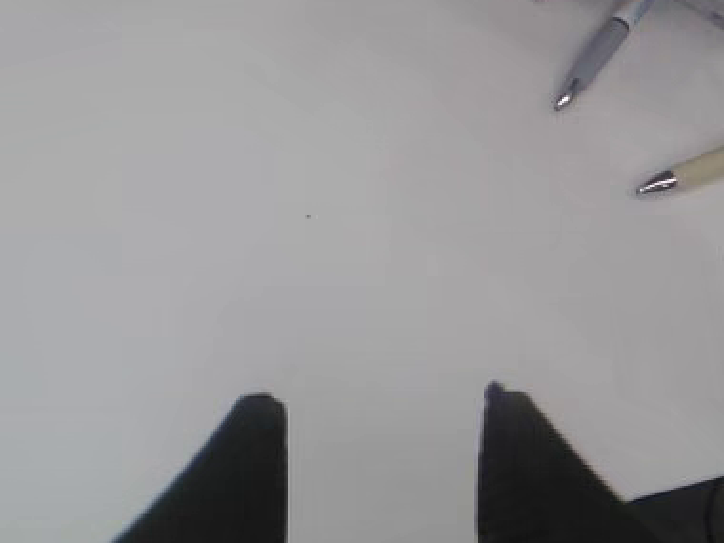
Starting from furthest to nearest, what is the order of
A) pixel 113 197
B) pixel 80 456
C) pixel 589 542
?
pixel 113 197 → pixel 80 456 → pixel 589 542

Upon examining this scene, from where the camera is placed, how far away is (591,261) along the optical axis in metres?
0.399

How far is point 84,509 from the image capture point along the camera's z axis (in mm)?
353

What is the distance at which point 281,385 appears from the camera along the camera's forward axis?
37.2cm

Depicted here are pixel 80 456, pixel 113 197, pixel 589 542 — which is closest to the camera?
pixel 589 542

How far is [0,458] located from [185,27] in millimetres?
200

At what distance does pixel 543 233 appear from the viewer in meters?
0.402

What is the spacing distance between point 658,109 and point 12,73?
29.0cm

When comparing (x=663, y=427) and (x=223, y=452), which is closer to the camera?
(x=223, y=452)

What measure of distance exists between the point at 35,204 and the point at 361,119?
143 millimetres

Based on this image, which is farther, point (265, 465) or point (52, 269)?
point (52, 269)

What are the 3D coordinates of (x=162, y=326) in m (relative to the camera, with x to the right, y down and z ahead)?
(-0.079, 0.022, 0.377)

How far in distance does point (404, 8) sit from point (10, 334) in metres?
0.225

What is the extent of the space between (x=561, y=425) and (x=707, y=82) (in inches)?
7.05

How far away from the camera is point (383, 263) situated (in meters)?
0.392

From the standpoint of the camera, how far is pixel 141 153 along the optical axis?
401 mm

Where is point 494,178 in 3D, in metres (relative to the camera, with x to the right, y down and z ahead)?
(0.058, -0.041, 0.409)

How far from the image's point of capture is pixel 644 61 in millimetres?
434

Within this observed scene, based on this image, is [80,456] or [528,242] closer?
[80,456]

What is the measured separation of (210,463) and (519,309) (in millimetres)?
301

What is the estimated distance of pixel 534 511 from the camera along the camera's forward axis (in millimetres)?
91

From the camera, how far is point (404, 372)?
1.239 ft

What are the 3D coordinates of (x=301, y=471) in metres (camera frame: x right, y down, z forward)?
(-0.023, 0.076, 0.362)
